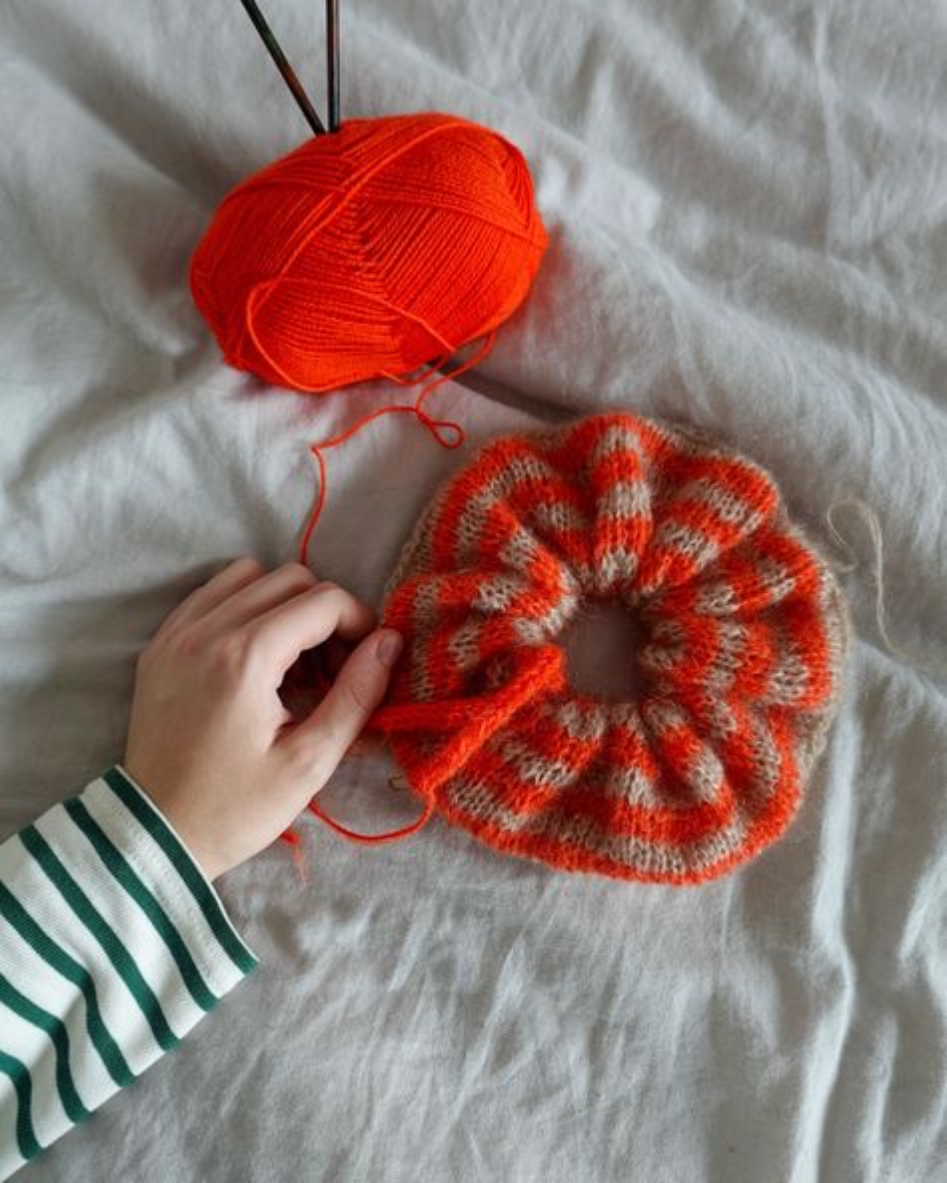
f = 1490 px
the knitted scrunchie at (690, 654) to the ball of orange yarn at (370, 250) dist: 169 mm
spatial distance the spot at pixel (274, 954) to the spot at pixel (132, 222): 263 mm
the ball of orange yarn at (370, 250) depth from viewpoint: 489 mm
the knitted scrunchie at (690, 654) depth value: 493 mm
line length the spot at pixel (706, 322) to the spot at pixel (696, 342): 8 mm
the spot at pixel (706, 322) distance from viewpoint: 521 mm
